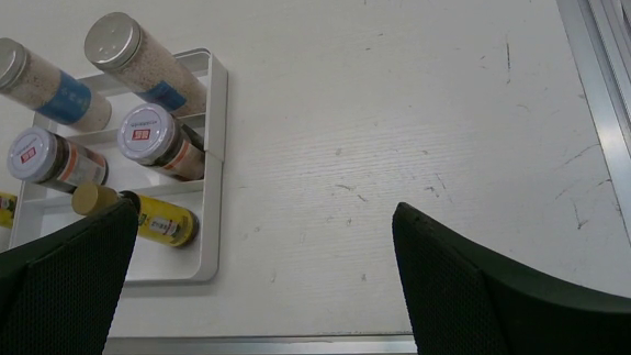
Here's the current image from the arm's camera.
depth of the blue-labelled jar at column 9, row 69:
44.2 cm
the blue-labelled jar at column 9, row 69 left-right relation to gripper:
left
